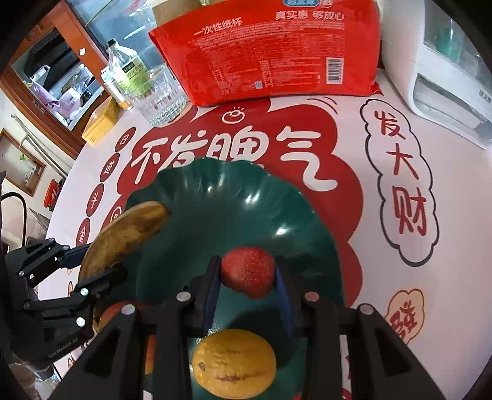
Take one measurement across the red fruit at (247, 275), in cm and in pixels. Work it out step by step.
Physical span ≈ 2.9 cm
Endpoints: (245, 295), (250, 247)
Apparent span = sqrt((250 - 245)^2 + (295 - 247)^2) = 48 px
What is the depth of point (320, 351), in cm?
4.9
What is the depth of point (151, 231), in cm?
13.7
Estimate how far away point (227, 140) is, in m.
0.211
